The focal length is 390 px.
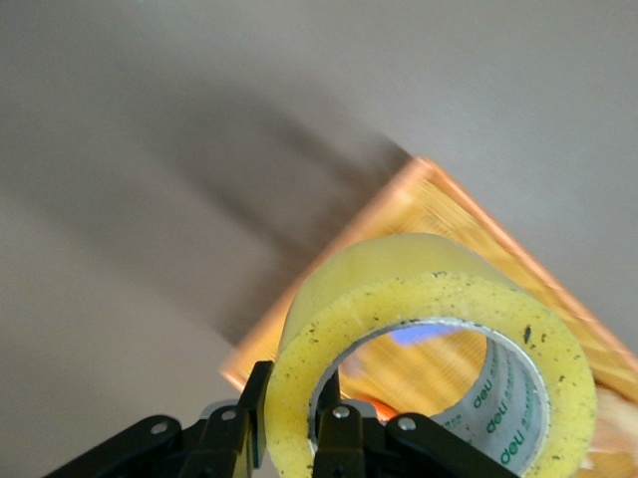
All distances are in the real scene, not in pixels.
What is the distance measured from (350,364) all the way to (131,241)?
0.882 ft

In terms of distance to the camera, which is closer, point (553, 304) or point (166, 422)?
point (166, 422)

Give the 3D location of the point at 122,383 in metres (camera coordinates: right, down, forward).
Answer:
(-0.249, 0.179, 0.478)

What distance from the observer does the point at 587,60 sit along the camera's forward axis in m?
0.333

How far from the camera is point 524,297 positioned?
0.112m

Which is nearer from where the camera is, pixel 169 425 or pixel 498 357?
pixel 169 425

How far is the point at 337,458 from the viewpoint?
8.9 centimetres

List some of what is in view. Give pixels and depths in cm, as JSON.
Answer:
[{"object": "tape", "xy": [419, 289], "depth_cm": 11.3}]

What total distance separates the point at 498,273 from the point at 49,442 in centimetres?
63.3

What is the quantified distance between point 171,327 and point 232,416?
0.366 m

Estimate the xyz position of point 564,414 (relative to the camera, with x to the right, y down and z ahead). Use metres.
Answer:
(0.077, 0.055, 0.120)

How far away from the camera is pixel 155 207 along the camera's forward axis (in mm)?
406

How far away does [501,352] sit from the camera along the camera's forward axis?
6.10 inches

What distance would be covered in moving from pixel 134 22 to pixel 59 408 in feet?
1.560

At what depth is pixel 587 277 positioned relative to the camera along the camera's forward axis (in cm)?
38.9

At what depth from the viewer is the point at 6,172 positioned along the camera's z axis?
40.7 centimetres

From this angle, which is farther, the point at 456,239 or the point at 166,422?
the point at 456,239

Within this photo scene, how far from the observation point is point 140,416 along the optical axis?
0.490 meters
